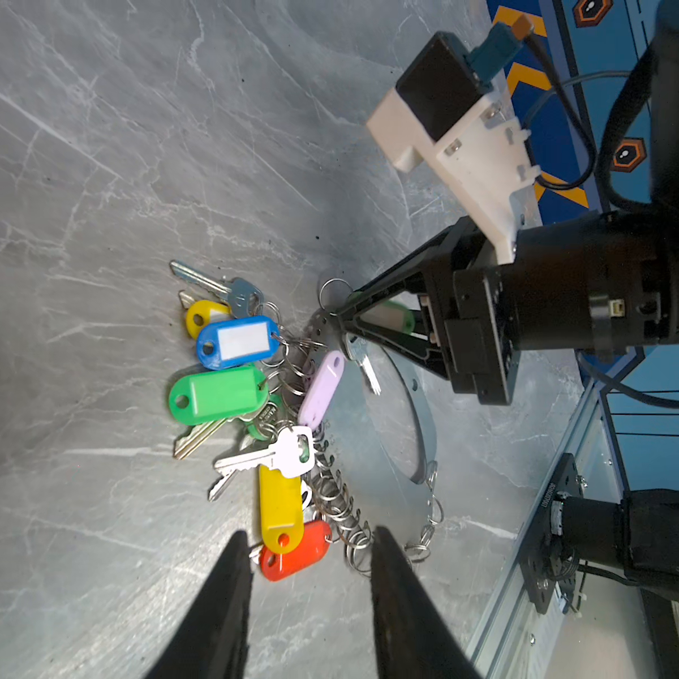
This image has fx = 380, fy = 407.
Input: If you scatter-plot the objects' pixel coordinates on matplotlib's default y-up axes without inverting them, which of the silver key @ 236,291 or the green-tagged key @ 218,394 is plotted higher?
(A) the green-tagged key
(B) the silver key
Output: A
Input: Would a small leftward step of the gripper, as seen by the wrist camera, shrink its side-to-side gap to the yellow tag @ 206,312?
(A) no
(B) yes
Output: B
Input: Scanning this photo from bottom to top, which do you reach first, the silver key @ 236,291 or the green-tagged key @ 218,394?
(A) the green-tagged key
(B) the silver key
Output: A
